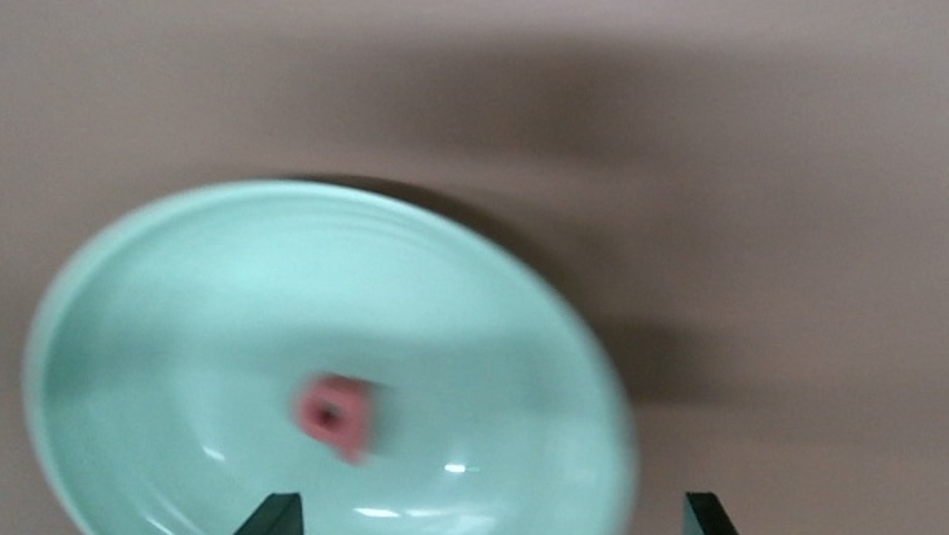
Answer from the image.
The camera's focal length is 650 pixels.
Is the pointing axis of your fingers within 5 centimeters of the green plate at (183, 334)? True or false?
false
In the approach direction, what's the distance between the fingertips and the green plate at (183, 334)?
5.5 centimeters
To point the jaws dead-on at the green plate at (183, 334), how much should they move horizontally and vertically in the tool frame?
10.9 centimeters to the left; 3.3 centimeters up
